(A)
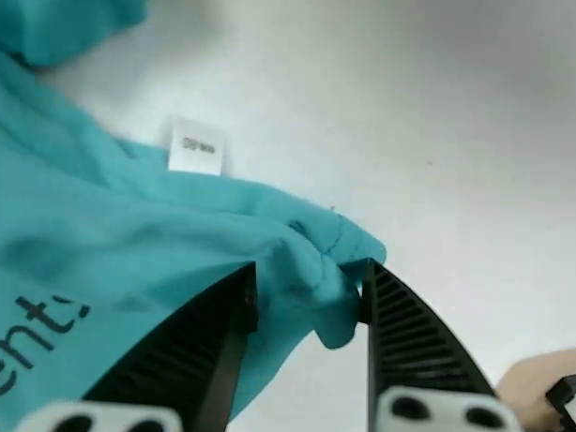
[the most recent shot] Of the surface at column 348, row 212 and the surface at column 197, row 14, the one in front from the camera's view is the surface at column 197, row 14.
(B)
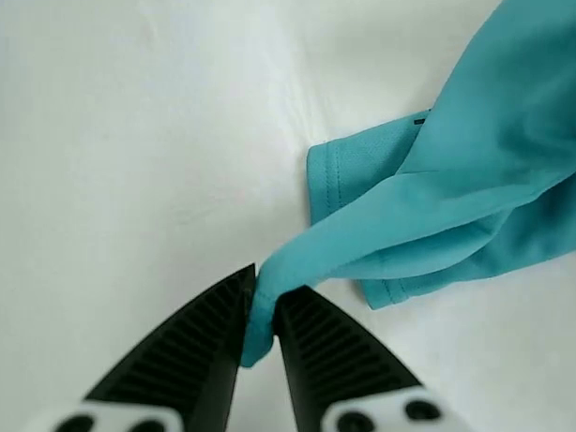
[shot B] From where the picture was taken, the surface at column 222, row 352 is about 9.6 centimeters away.
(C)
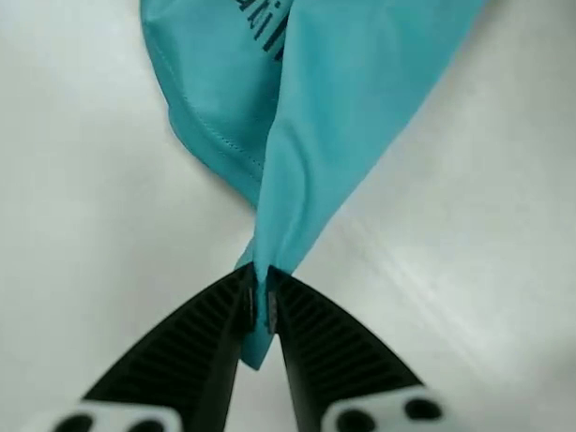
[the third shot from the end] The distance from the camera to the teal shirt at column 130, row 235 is 12.9 centimeters.
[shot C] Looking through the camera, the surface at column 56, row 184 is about 28.5 centimeters away.
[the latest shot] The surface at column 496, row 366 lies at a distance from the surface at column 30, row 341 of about 33.7 centimeters.
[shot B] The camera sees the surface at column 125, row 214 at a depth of 32.3 centimeters.
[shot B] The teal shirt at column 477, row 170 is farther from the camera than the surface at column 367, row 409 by 11.5 centimeters.
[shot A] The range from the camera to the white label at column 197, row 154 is 13.0 centimeters.
